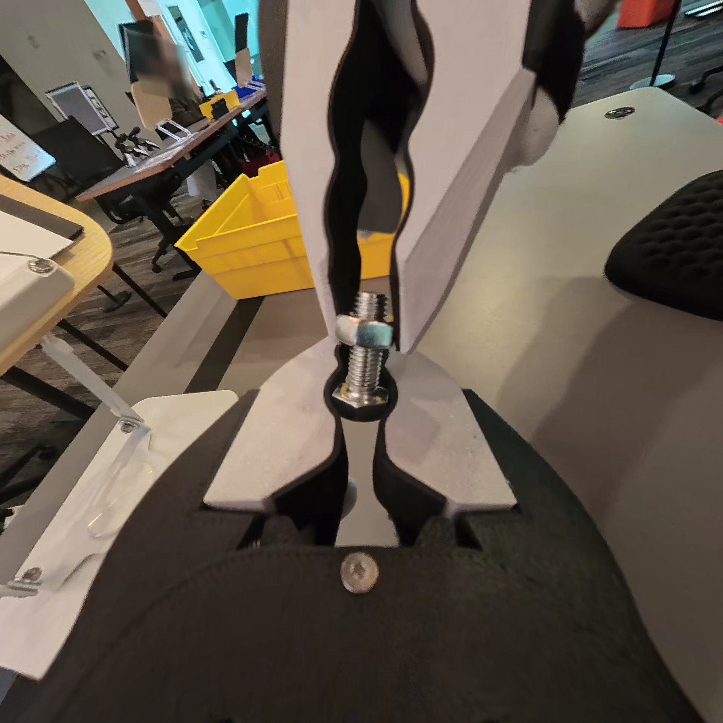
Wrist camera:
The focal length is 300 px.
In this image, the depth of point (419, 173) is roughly 70mm.
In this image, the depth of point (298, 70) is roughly 86mm.
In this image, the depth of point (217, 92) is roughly 2832mm.
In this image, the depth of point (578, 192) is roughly 363mm.
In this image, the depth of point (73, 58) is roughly 4697mm.
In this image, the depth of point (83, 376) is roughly 254mm.
